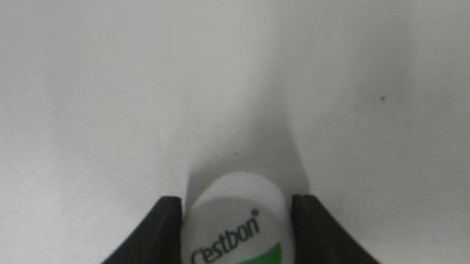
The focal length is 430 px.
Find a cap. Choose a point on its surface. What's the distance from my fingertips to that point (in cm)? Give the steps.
Where the fingertips would meet: pixel (238, 227), depth: about 12.1 cm
Cap: pixel (237, 238), depth: about 10.8 cm
Forward = object depth - fingertip depth = 10.8 - 12.1 = -1.3 cm
Right of the fingertips: about 0.0 cm
Down from the fingertips: about 0.0 cm
Total distance = sqrt(forward^2 + right^2 + down^2) = sqrt((-1.3)^2 + 0.0^2 + 0.0^2) = 1.3 cm
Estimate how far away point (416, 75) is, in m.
0.104
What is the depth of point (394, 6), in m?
0.101
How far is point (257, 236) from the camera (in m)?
0.107
